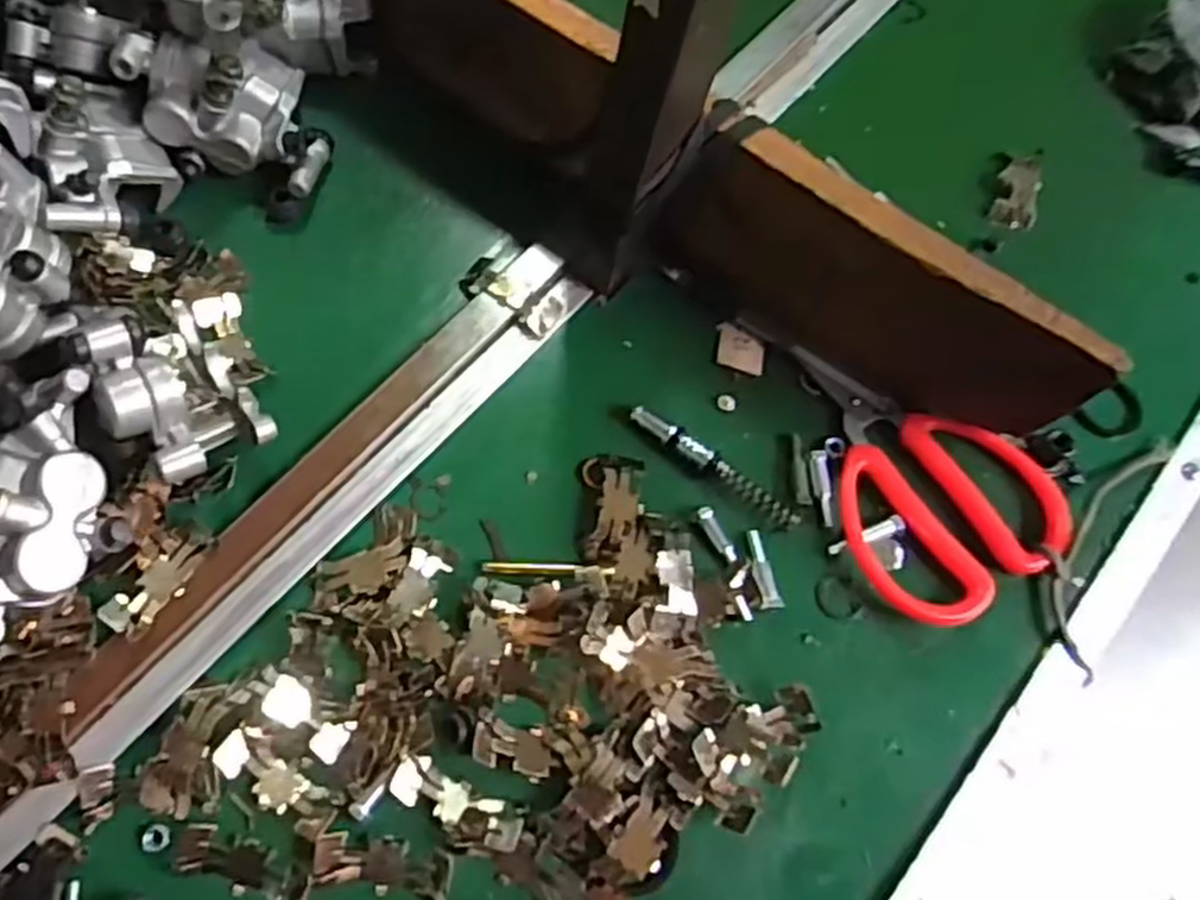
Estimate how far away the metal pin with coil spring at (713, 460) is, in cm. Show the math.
Opposite edges: (627, 409), (795, 525)
Physical size ~ 9.3 cm
Apparent size = sqrt((795 - 627)**2 + (525 - 409)**2) = 204 px
Focal length ~ 880 px
Distance = focal length * physical size / apparent size = 880 * 9.3 / 204 = 40.1 cm
